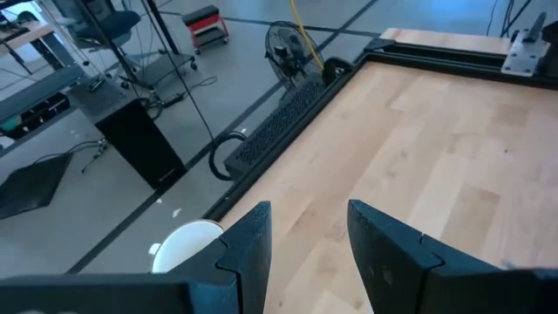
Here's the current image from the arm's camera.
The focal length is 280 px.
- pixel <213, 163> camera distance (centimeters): 197.3
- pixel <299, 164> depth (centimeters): 54.4
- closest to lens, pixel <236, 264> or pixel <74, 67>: pixel <236, 264>
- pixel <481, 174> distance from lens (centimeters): 44.5
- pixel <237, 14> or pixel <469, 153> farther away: pixel <237, 14>
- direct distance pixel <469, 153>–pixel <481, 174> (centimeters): 4.6
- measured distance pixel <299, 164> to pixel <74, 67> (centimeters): 258.1
